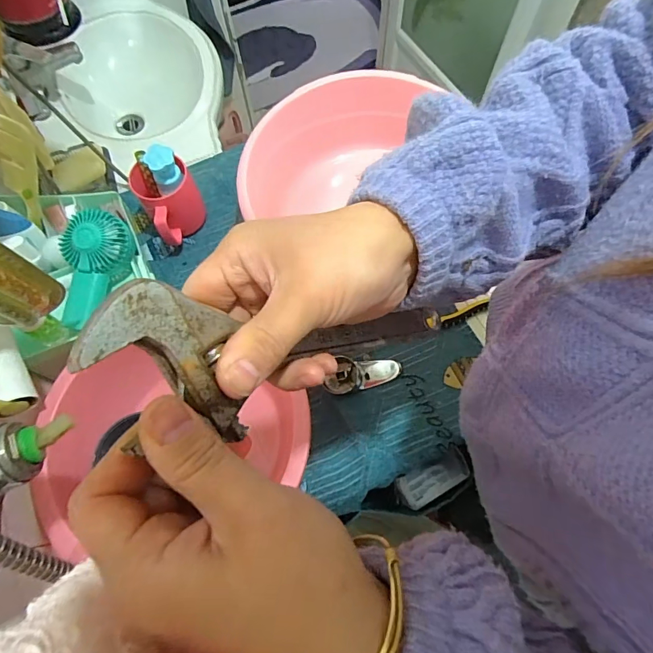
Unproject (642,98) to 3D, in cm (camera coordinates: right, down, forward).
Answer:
(16.7, -12.1, 22.2)

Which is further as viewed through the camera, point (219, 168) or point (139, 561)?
point (219, 168)

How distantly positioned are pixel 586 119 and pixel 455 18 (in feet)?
4.52

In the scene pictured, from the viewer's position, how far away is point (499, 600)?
161 millimetres

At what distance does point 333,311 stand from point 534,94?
159 mm

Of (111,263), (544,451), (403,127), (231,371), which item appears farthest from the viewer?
(403,127)

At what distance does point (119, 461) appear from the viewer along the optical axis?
0.15 meters

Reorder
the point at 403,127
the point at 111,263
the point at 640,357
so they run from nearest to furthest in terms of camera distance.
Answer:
the point at 640,357
the point at 111,263
the point at 403,127

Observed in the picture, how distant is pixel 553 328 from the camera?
233mm

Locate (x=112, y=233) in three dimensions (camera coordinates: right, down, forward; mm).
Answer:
(-251, -109, 493)

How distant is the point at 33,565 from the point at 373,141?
65.6cm

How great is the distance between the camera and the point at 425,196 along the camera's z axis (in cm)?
19.2

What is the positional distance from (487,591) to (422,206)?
161 millimetres

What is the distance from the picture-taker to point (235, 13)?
75.82 inches

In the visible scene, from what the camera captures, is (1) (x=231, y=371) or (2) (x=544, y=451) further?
(2) (x=544, y=451)

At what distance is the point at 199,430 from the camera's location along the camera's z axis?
14.8cm

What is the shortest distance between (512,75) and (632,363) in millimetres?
165

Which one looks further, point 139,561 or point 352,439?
point 352,439

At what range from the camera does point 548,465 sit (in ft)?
0.73

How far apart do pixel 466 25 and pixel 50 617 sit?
1.62 metres

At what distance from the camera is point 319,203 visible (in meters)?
0.71

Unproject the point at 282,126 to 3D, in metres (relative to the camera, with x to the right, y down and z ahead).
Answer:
(-0.063, -0.291, 0.611)

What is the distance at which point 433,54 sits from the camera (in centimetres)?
144.3
